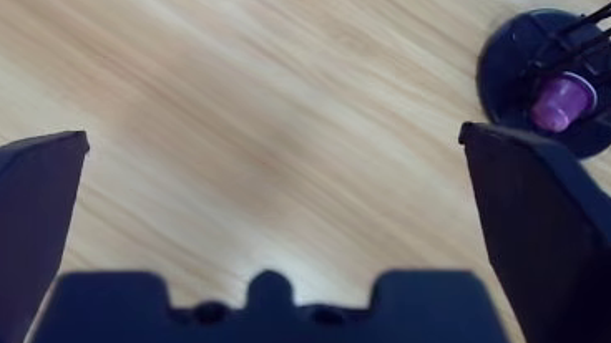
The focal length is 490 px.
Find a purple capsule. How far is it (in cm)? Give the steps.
Position in the image: (558, 95)
Opposite edges: (546, 81), (575, 122)
Size in pixels = √((575 - 546)² + (122 - 81)²) = 50 px
Actual size ≈ 3.2 cm
Depth = focal length × actual size / size in pixels = 490 × 3.2 / 50 = 31.4 cm
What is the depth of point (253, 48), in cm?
33.3
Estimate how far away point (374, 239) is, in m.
0.321
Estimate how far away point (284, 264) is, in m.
0.313
